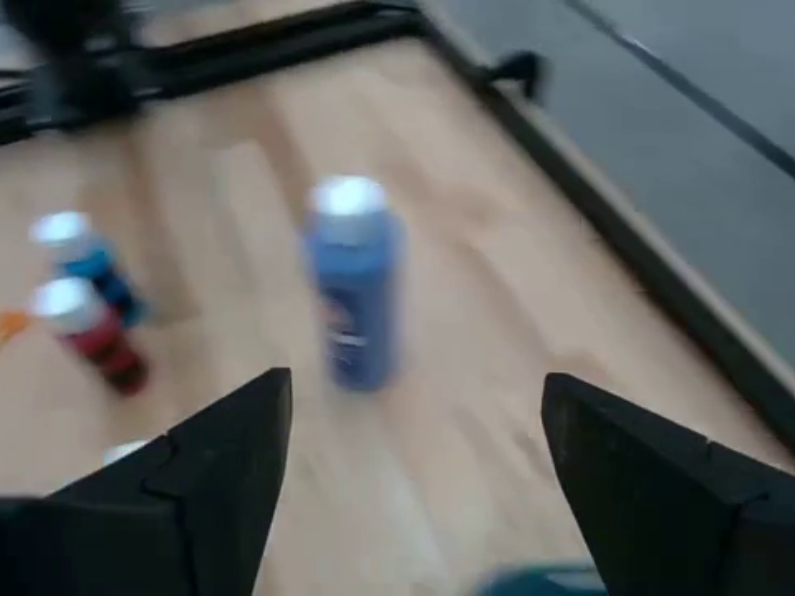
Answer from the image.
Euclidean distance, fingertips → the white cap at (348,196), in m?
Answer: Around 0.158m
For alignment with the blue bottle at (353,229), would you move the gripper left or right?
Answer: Left
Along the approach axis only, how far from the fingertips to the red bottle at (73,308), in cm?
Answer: Around 18.4cm
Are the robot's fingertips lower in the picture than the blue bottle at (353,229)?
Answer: Yes
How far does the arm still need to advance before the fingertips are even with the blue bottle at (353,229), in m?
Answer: Around 0.153m
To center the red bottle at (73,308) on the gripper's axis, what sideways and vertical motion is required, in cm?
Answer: Left: 17.8cm; down: 5.4cm
